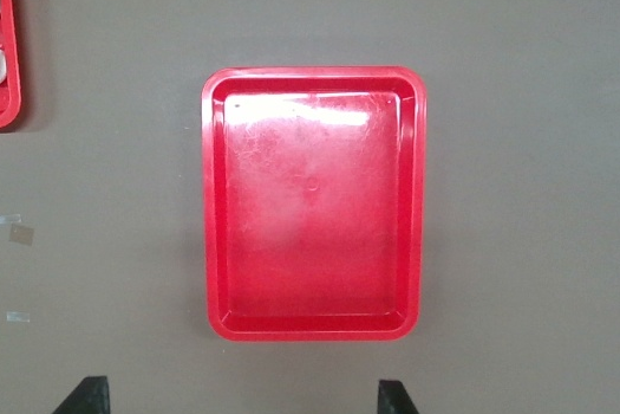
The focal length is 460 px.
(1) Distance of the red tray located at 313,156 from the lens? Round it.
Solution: 57 cm
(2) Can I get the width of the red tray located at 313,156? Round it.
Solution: 26 cm
